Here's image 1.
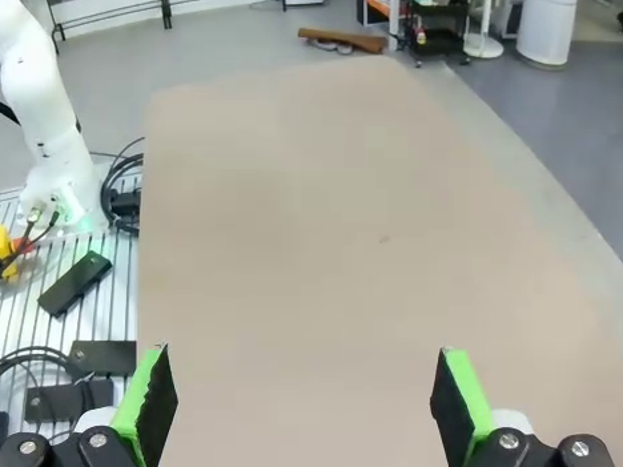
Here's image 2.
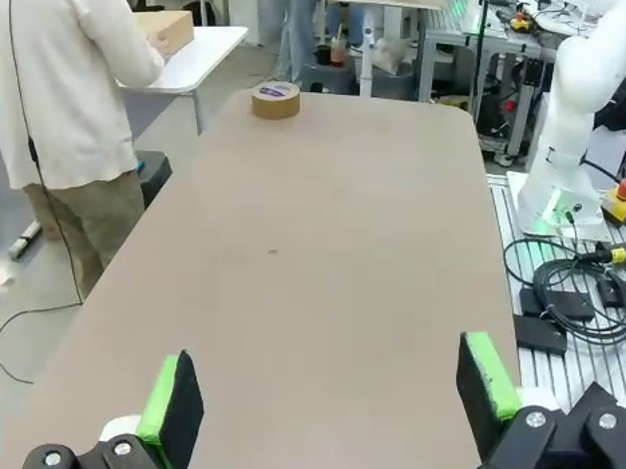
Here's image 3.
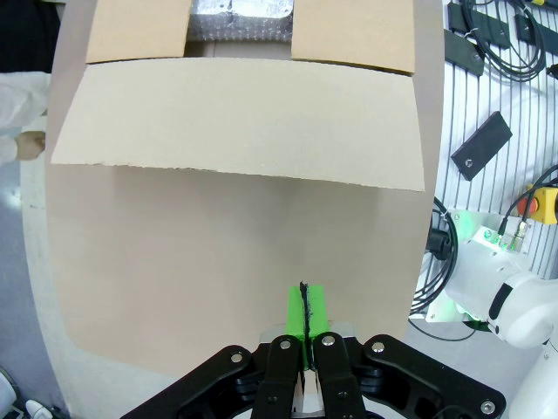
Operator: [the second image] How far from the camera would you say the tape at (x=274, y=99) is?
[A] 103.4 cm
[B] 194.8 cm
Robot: A
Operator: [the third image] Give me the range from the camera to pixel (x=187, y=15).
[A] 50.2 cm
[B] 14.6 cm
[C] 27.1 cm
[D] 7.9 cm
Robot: C
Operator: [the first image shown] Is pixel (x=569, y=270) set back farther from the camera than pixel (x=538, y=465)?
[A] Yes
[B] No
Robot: A
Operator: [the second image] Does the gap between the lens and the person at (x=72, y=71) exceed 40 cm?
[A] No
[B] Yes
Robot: B
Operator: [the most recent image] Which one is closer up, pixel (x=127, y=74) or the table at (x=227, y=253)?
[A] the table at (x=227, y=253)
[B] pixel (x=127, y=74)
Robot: B
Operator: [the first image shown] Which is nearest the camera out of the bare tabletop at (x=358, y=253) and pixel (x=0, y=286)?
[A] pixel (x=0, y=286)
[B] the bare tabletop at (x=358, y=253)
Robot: B
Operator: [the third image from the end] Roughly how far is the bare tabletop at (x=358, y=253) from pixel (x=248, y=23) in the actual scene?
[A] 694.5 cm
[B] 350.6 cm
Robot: B
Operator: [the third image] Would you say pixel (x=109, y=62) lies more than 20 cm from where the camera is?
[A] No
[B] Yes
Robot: B
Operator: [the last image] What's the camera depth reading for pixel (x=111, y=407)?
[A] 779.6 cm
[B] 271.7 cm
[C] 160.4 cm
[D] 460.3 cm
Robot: C
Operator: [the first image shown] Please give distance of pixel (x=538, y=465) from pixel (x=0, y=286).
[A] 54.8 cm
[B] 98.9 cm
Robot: B
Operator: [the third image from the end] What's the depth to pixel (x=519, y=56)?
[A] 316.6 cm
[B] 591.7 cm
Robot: A
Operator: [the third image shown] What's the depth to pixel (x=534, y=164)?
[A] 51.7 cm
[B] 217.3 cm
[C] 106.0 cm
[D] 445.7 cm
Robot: A
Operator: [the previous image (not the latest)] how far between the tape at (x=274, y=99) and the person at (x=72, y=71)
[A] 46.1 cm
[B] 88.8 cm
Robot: A
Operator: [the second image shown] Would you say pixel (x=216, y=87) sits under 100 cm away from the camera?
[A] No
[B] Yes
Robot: A
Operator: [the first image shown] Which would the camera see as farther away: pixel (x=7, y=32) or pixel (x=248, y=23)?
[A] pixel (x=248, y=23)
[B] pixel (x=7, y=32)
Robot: A
